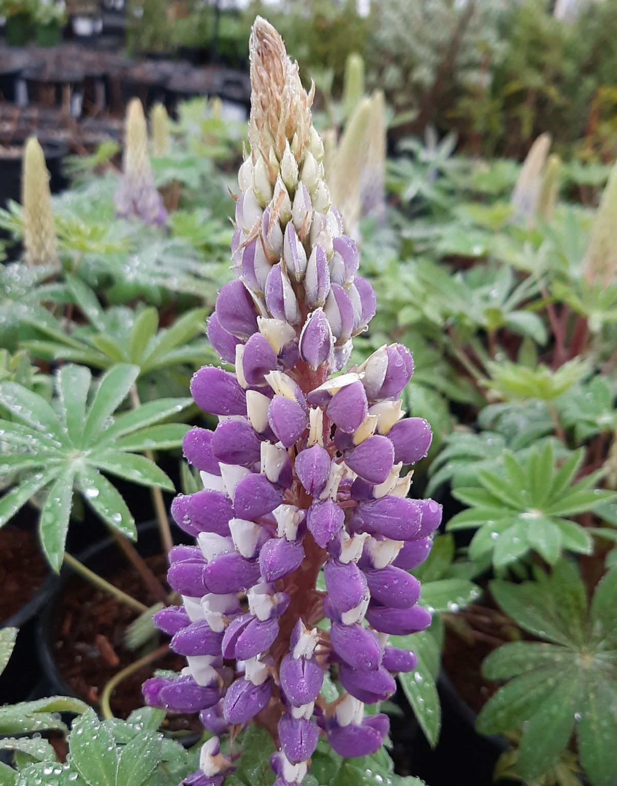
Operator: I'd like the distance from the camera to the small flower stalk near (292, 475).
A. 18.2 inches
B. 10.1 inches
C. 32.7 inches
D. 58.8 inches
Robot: B
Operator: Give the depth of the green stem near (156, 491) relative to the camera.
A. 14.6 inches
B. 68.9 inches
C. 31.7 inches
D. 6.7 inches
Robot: A
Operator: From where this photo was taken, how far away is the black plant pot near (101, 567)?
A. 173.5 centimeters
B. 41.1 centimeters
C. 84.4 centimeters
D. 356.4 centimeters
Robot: B
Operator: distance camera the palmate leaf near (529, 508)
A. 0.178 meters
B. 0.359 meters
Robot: B
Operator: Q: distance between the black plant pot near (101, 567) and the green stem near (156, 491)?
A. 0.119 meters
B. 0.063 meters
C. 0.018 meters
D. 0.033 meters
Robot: B
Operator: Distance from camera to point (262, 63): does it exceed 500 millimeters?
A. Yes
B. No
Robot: B
